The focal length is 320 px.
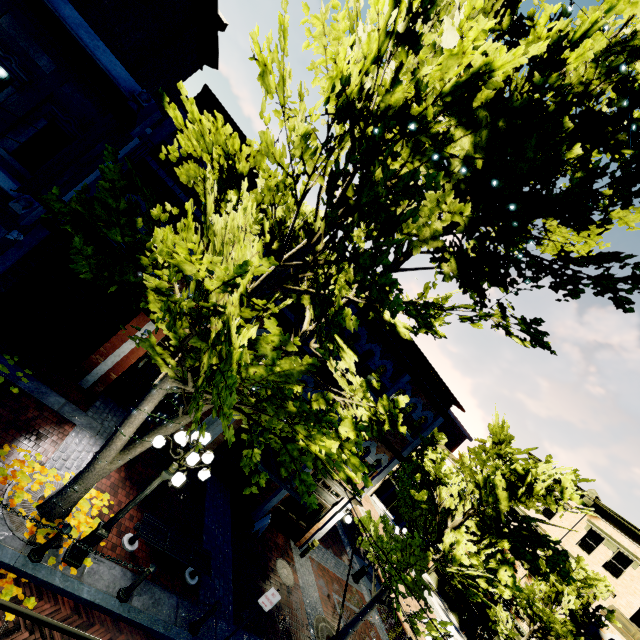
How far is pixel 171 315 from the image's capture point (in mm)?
4324

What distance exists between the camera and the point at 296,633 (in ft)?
33.9

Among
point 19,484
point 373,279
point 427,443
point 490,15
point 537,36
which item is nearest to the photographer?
point 373,279

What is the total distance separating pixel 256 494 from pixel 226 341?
11187 millimetres

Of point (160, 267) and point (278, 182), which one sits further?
point (278, 182)

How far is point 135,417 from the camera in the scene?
6.77m

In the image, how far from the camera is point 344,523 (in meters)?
22.0

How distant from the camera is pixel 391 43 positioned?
386 cm

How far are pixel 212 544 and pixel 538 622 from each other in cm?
2365

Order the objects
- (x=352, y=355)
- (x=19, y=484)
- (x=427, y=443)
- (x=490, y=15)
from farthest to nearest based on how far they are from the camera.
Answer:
(x=427, y=443) → (x=352, y=355) → (x=19, y=484) → (x=490, y=15)

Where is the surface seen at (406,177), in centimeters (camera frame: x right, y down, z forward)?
(90, -149, 335)

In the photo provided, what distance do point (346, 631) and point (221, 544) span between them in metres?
5.46

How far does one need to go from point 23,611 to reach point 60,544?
7.39 m

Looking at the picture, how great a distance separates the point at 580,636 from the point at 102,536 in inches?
1136

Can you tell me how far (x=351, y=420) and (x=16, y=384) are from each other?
30.0 feet

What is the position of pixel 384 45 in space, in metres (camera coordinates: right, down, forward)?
(0.76, -3.23, 3.77)

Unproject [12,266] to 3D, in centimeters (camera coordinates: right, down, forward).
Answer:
(-911, -158, 948)

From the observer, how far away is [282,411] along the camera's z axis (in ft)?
20.3

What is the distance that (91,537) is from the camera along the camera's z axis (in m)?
6.54

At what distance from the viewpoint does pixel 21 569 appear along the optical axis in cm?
580

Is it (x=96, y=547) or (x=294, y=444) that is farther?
(x=96, y=547)

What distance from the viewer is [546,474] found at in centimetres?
963

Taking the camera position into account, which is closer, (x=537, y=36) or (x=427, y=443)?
(x=537, y=36)
